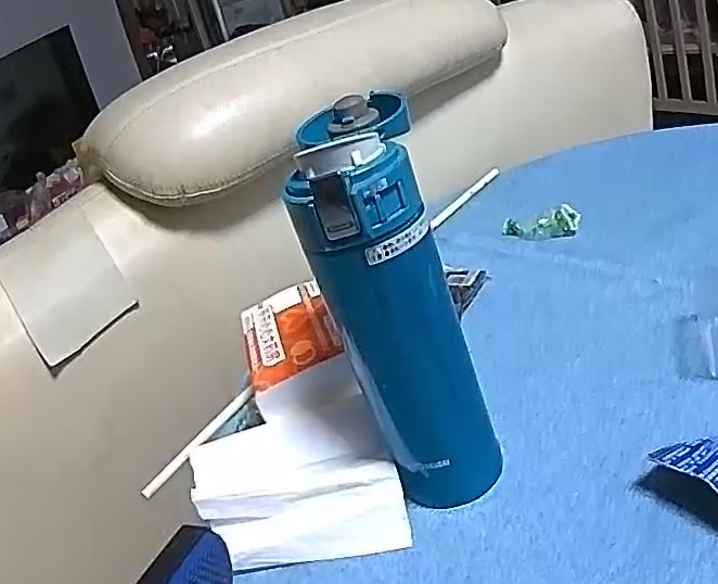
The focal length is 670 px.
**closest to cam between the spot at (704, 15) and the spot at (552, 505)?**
That's the spot at (552, 505).

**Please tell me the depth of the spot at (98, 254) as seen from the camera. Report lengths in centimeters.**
Around 62.0cm.

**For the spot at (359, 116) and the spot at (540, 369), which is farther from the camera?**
My answer is the spot at (540, 369).

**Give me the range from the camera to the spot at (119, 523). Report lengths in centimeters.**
Depth: 63.8cm.

